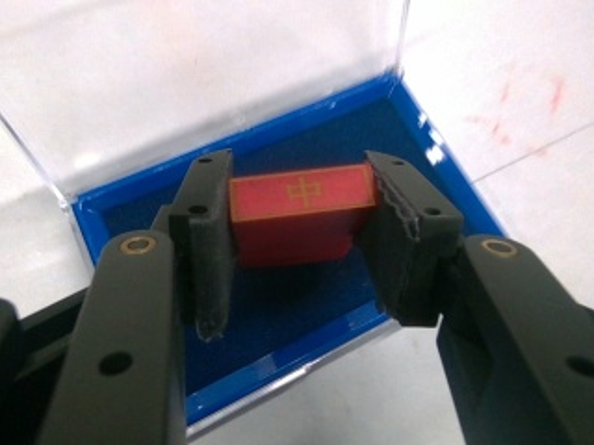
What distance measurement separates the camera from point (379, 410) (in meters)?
0.139

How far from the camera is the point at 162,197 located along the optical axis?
0.140 meters

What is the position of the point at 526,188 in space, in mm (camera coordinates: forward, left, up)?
(174, -95, 14)

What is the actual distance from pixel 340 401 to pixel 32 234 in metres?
0.127

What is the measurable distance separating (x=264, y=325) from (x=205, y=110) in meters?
0.094

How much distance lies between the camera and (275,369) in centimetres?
12.5

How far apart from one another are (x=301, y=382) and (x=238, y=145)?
0.087 meters

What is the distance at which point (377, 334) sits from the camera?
14.7 cm

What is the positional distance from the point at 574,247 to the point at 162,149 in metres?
0.170

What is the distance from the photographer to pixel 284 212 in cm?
8.9

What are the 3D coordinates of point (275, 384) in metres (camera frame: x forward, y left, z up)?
(0.127, 0.007, -0.052)

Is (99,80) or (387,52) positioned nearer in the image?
(99,80)

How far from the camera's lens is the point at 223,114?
0.169 metres

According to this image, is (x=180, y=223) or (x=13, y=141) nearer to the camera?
(x=180, y=223)

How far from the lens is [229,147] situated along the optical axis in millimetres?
147

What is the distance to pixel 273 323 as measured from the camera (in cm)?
13.0

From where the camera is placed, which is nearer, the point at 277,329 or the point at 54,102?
the point at 277,329
